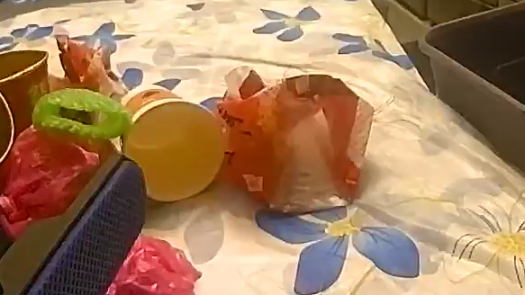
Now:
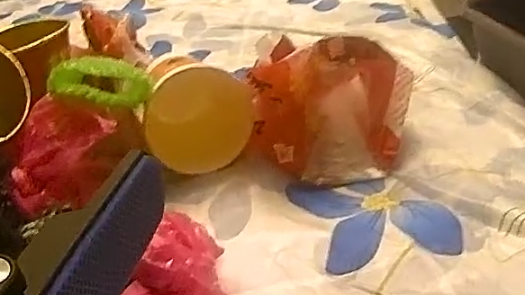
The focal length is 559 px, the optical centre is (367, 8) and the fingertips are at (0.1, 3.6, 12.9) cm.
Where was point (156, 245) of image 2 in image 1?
[142, 269]
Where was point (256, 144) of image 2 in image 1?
[226, 173]
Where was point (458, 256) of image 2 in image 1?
[415, 279]
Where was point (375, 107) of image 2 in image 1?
[337, 140]
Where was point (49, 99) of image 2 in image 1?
[33, 131]
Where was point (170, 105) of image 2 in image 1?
[146, 137]
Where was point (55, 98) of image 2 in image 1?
[39, 130]
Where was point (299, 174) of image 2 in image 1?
[267, 201]
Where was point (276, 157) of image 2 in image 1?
[245, 186]
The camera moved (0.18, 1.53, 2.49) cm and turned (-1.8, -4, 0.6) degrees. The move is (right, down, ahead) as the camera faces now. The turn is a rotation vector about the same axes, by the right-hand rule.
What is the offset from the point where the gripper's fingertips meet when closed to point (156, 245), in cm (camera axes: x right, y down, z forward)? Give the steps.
Match in image 1: (142, 269)
Lens distortion: too large to triangulate
Depth ≈ 20.8 cm
Right of the camera ≈ -8.9 cm
Down from the camera ≈ 10.0 cm
Offset = (right, down, depth) − fingertips = (-8.9, 10.0, 20.8) − (0.1, 3.6, 12.9) = (-9.0, 6.4, 7.9) cm
Would closing now pinch that exact spot? no
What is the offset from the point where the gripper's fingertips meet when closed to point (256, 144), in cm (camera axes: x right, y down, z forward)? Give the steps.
Match in image 1: (226, 173)
Lens distortion: too large to triangulate
Depth ≈ 34.7 cm
Right of the camera ≈ -7.1 cm
Down from the camera ≈ 8.8 cm
Offset = (right, down, depth) − fingertips = (-7.1, 8.8, 34.7) − (0.1, 3.6, 12.9) = (-7.2, 5.2, 21.8) cm
Would closing now pinch that exact spot? no
